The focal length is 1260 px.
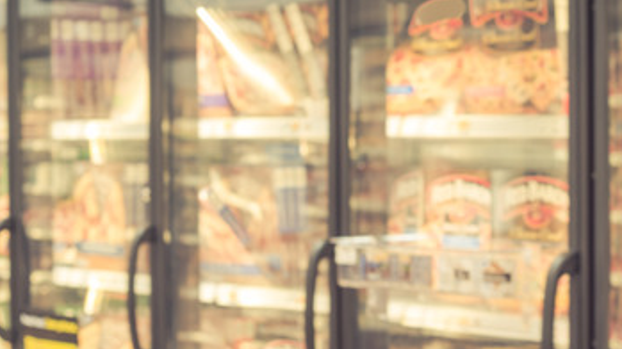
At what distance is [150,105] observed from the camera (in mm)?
3282

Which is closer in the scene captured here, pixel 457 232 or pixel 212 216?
pixel 457 232

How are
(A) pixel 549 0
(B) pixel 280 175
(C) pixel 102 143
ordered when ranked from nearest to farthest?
1. (A) pixel 549 0
2. (B) pixel 280 175
3. (C) pixel 102 143

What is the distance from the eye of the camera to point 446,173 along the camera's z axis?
2874 mm

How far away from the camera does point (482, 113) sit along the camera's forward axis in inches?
110

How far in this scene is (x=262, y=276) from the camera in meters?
3.24

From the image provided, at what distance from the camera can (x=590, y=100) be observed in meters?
2.39

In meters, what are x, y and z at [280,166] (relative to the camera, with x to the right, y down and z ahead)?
(-0.08, -0.02, 3.21)

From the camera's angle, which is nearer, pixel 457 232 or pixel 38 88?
pixel 457 232

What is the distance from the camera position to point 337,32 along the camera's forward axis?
2837mm

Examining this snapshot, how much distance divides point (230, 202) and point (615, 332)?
124 cm

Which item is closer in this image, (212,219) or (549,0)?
(549,0)

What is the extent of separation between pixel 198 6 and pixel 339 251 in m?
0.89

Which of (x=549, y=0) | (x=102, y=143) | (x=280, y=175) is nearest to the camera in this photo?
(x=549, y=0)

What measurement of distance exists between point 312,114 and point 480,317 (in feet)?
2.12

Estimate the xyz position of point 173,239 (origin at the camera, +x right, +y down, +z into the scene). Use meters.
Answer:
(-0.36, 0.17, 3.31)

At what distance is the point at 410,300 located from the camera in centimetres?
280

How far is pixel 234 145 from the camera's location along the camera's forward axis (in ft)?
11.3

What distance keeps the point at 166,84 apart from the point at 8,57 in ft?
2.27

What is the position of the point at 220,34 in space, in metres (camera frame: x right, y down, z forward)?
(-0.23, -0.36, 3.30)

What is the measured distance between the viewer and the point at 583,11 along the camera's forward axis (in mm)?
2400

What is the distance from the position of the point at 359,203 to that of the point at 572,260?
0.62 m

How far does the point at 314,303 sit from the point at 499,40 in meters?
0.75
